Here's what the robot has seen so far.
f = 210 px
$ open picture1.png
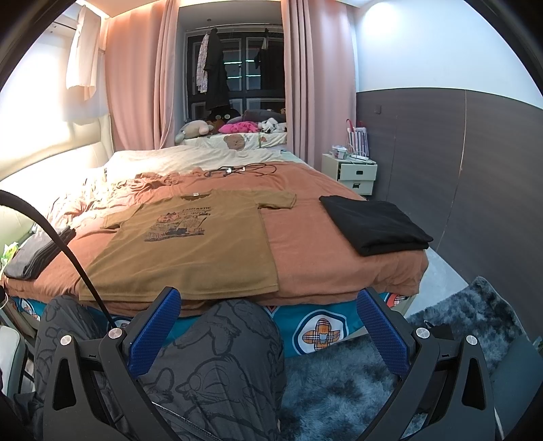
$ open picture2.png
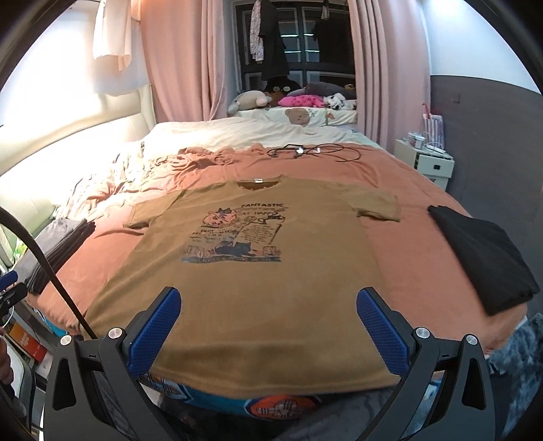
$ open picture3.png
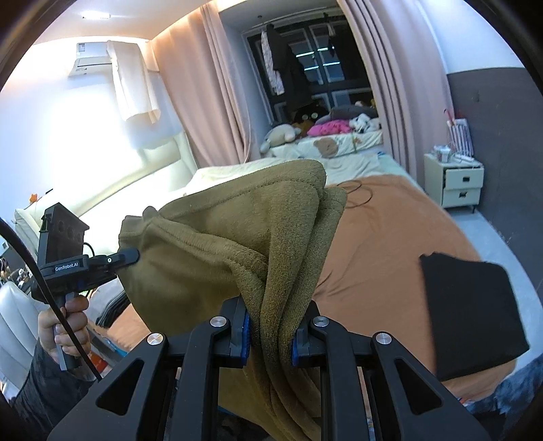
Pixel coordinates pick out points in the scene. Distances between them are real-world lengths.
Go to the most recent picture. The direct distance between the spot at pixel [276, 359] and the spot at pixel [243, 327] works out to 0.022 m.
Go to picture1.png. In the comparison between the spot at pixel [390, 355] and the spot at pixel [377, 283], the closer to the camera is the spot at pixel [390, 355].
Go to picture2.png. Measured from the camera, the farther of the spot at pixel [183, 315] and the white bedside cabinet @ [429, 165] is the white bedside cabinet @ [429, 165].
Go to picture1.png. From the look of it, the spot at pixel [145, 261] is 0.448 m from the camera.
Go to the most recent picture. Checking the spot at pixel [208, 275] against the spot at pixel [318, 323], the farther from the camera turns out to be the spot at pixel [208, 275].
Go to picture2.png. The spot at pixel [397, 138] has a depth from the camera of 1.516 m.
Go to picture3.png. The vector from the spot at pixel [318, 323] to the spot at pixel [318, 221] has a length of 0.045 m.
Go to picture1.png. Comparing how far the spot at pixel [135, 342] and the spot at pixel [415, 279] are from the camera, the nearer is the spot at pixel [135, 342].
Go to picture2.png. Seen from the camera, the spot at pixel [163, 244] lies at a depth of 0.448 m.
